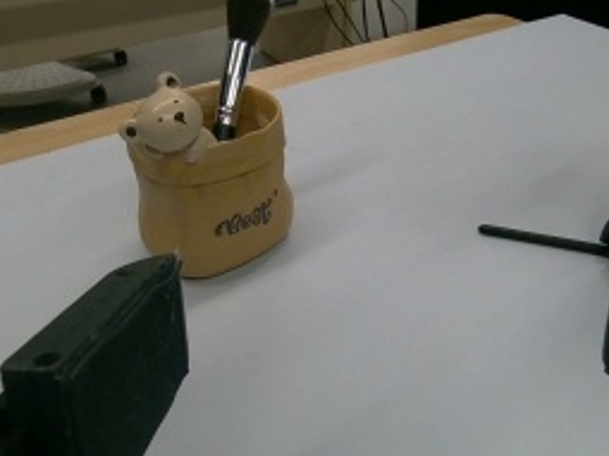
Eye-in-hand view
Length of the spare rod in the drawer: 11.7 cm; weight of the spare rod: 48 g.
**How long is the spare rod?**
11.7 cm

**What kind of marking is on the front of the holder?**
Lettering

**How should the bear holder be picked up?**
Grip it gently around the body, keeping it upright and avoiding the bear figure on the rim.

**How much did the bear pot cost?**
I can't tell its price from the photo.

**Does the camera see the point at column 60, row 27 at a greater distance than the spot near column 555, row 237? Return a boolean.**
true

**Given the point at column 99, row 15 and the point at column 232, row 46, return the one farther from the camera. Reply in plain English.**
The more distant is the point at column 99, row 15.

